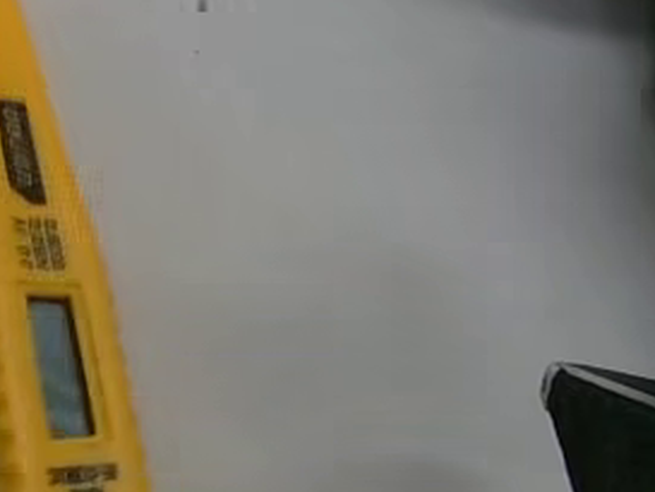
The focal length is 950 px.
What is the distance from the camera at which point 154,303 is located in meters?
0.115

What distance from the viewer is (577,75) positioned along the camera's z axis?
0.158 meters

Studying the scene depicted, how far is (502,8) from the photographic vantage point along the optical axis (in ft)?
0.523

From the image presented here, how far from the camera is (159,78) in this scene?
132mm

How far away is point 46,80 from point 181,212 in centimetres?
2.6

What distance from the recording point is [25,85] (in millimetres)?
113

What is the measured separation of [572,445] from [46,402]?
0.177 feet

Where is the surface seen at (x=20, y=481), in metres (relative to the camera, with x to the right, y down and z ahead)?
(-0.031, 0.023, 0.089)

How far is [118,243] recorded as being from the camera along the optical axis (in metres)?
0.118

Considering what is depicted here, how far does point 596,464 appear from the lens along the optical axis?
0.308ft

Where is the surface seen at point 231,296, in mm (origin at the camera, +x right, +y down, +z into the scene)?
(-12, 6, 119)

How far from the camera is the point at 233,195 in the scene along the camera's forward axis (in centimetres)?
12.6

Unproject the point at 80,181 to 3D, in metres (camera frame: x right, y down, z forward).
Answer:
(-0.032, -0.009, 0.120)

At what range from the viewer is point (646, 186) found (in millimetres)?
152
